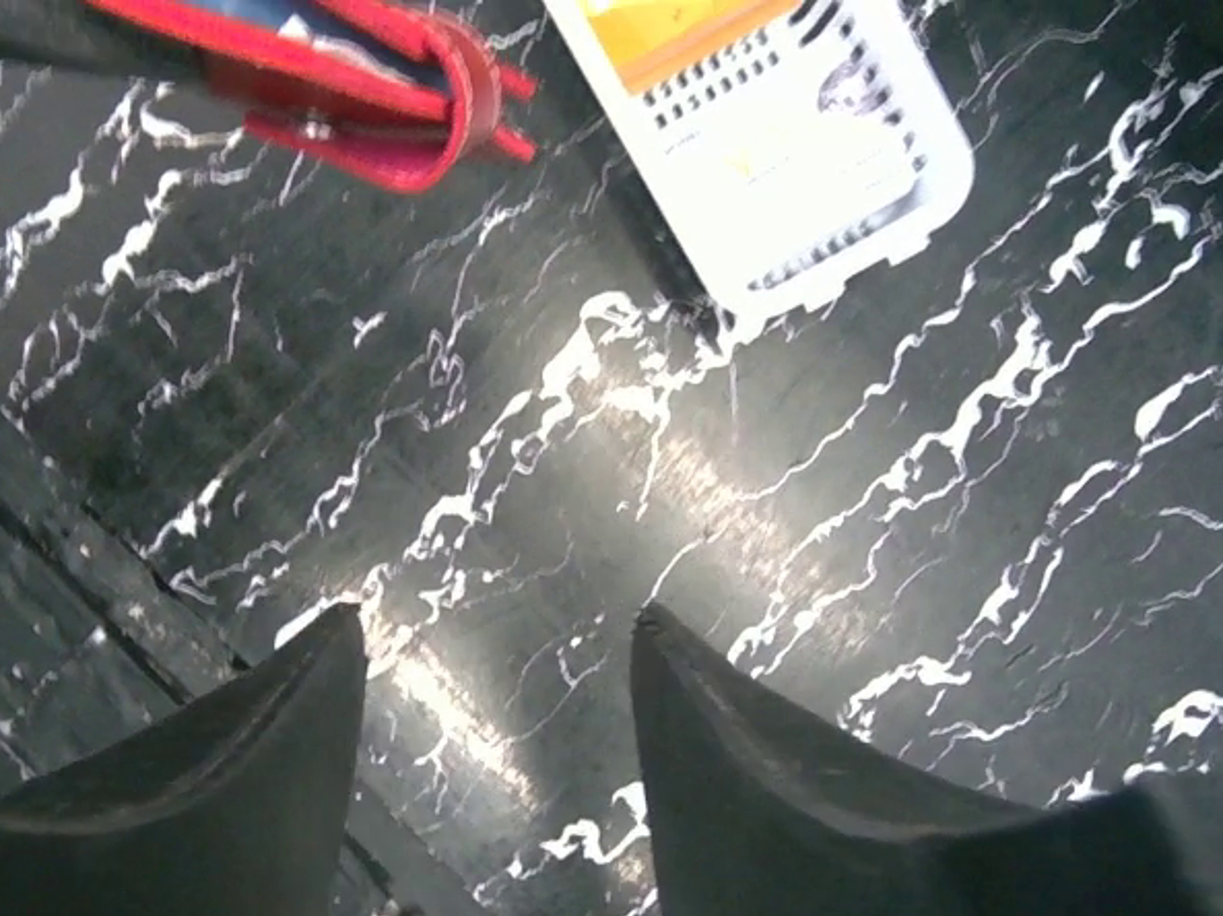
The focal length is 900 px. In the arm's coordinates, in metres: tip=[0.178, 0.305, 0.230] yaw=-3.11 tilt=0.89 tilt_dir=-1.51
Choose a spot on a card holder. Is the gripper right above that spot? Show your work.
Card holder: at (333, 83)
Going straight down, the gripper lands at: (514, 557)
Gap right in the picture ~ -0.019 m
Gap up in the picture ~ 0.072 m
Picture right, in the arm's axes = (cos(yaw), sin(yaw)) = (cos(-3.11), sin(-3.11)) = (-1.000, -0.032)
Picture up, in the arm's axes = (-sin(yaw), cos(yaw)) = (0.032, -1.000)
Move = gap right * picture right + gap up * picture up = -0.019 * (-1.000, -0.032) + 0.072 * (0.032, -1.000) = (0.021, -0.071) m
Target = tip + move = (0.178, 0.305) + (0.021, -0.071) = (0.199, 0.234) m
Distance to move = sqrt(0.021**2 + (-0.071)**2) = 0.074 m
Lined up (within 0.02 m)? 0.074 >= 0.02, so no
